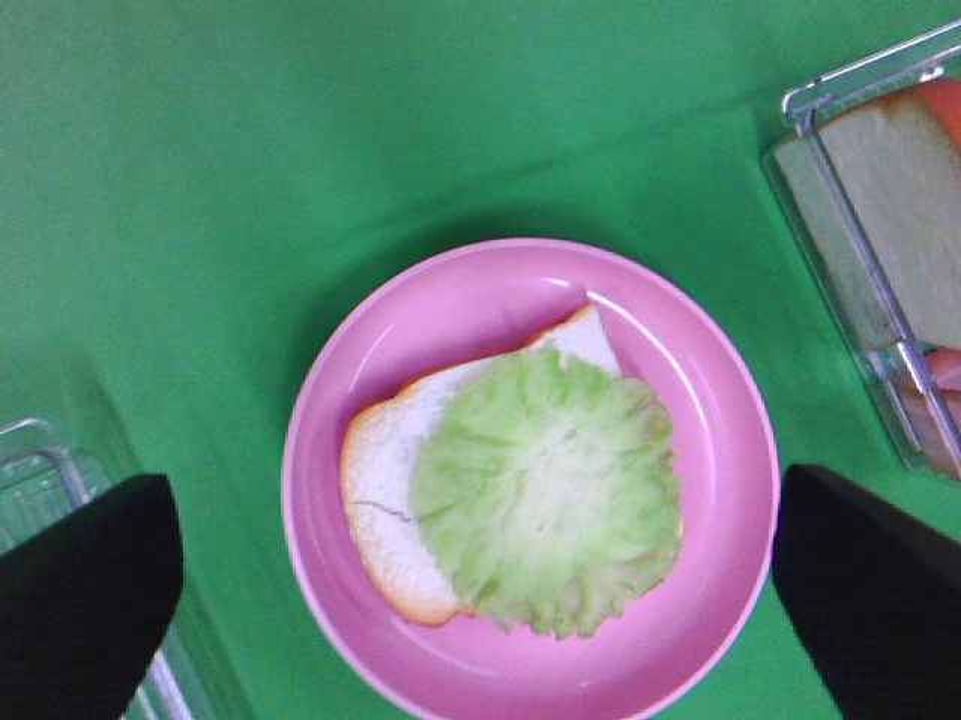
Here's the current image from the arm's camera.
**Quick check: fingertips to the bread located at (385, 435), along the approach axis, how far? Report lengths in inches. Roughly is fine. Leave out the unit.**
7

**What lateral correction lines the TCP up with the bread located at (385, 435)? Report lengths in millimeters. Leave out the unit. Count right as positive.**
-36

